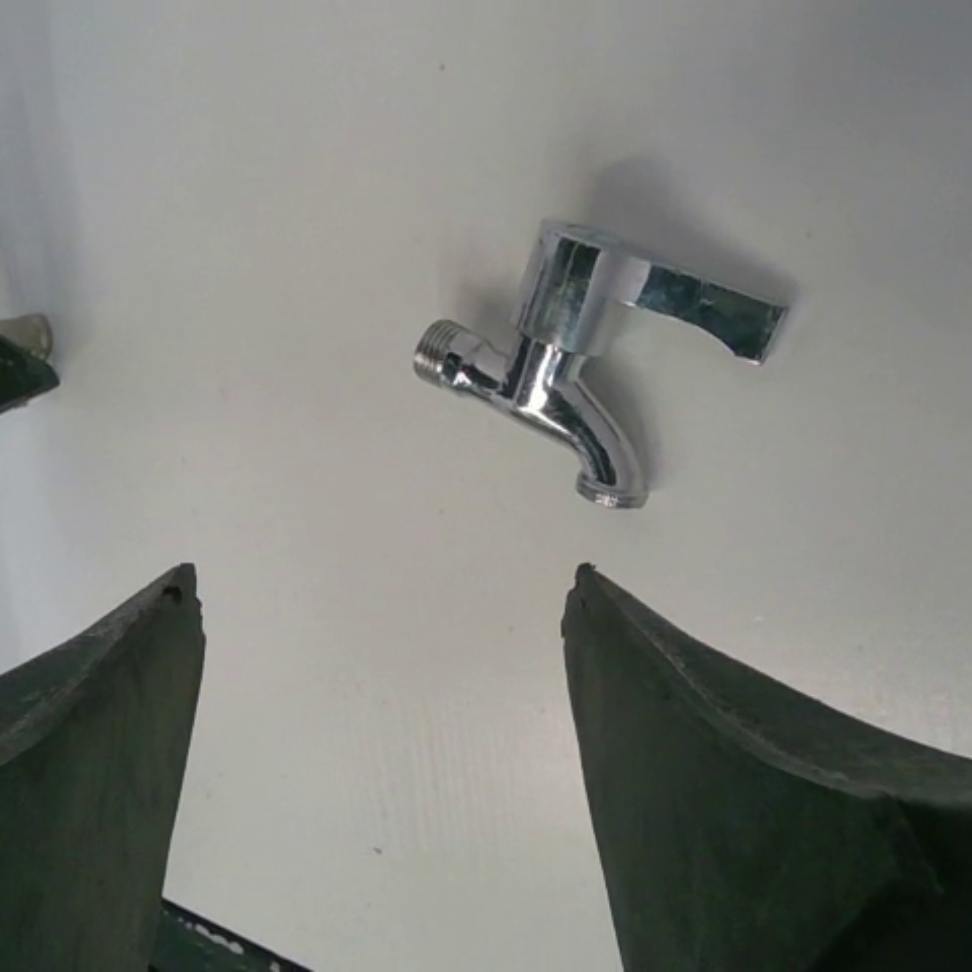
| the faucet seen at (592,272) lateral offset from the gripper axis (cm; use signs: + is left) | -5.2 |
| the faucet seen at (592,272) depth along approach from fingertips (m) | 0.100 |
